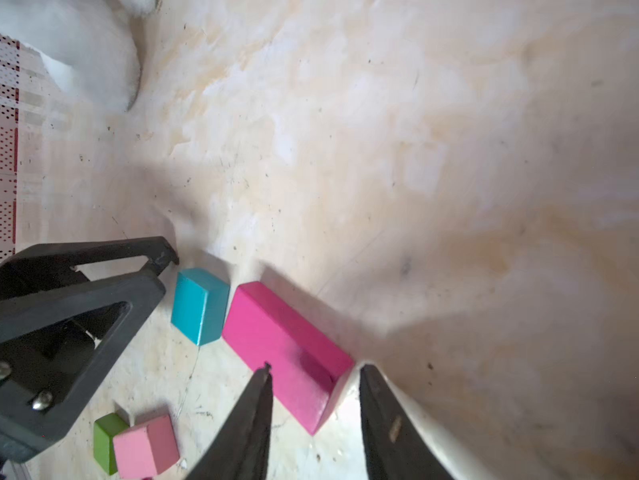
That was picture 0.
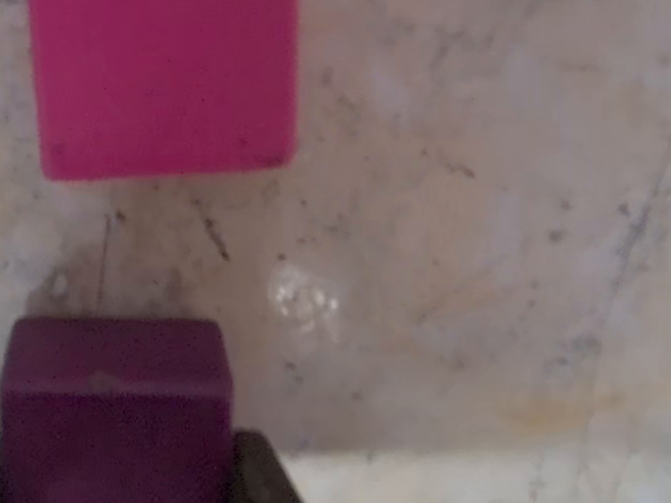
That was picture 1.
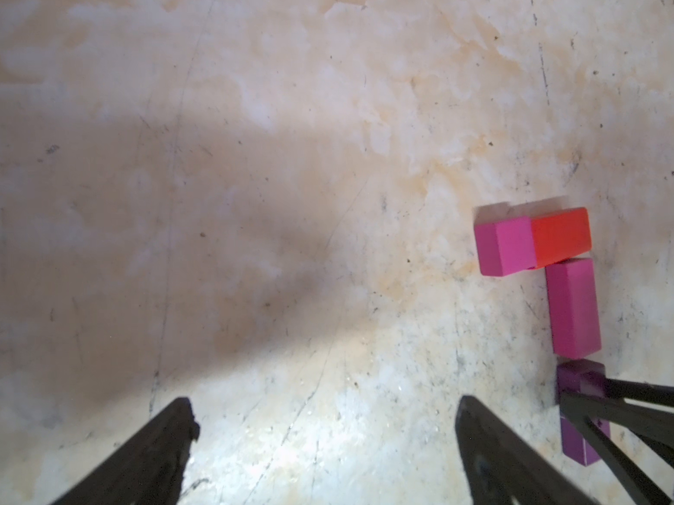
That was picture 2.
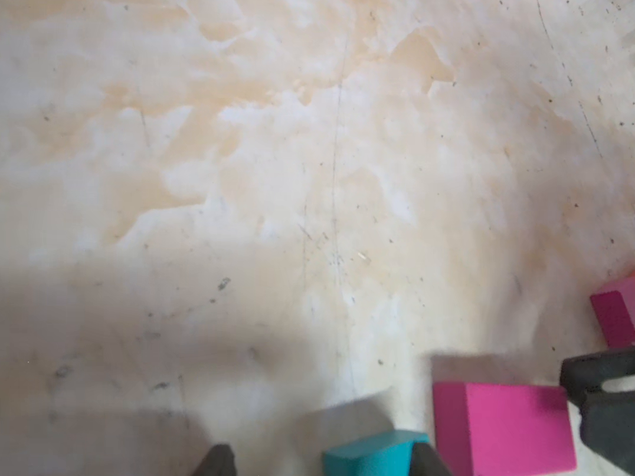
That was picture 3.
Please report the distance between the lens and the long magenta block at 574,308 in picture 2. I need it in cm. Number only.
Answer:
20.2
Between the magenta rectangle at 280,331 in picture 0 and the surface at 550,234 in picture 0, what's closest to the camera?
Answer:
surface at 550,234 in picture 0
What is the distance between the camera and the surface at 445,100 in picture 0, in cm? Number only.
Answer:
9.2
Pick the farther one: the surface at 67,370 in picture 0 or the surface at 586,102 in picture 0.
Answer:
surface at 67,370 in picture 0
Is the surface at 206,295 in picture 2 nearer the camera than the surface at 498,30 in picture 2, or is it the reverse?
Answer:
surface at 206,295 in picture 2
